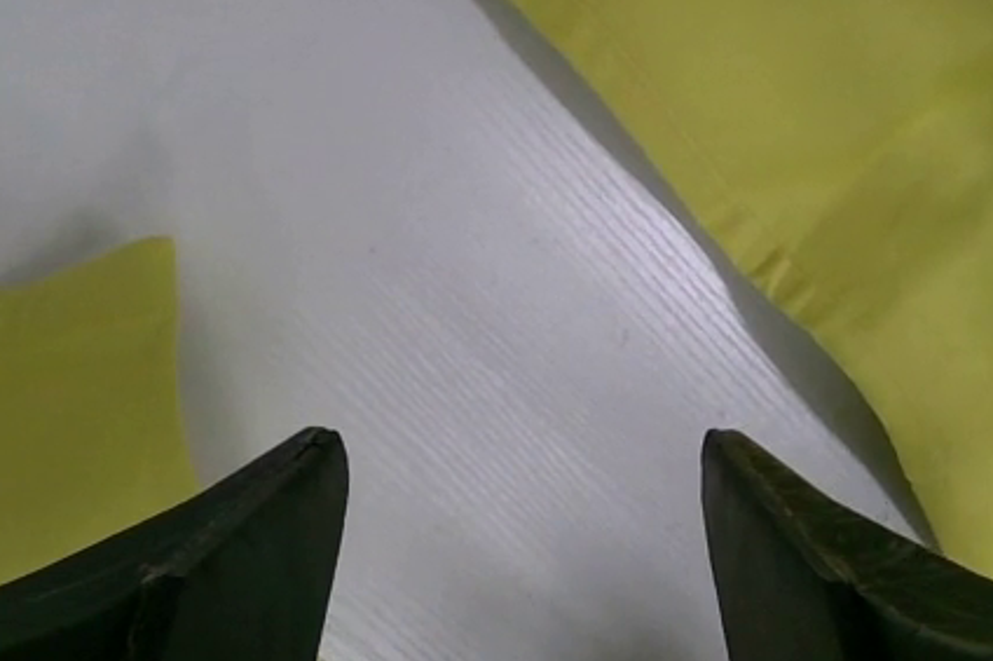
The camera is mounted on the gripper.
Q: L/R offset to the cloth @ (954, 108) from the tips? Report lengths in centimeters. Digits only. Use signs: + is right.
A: 14.7
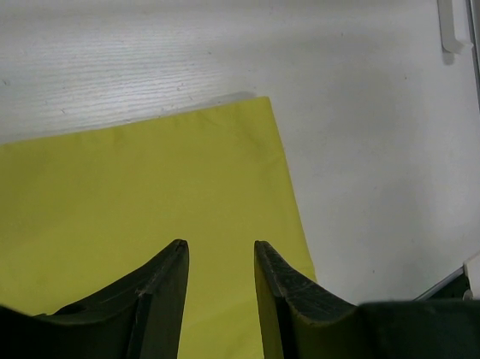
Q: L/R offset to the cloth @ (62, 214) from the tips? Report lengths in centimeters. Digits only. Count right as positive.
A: -12.1
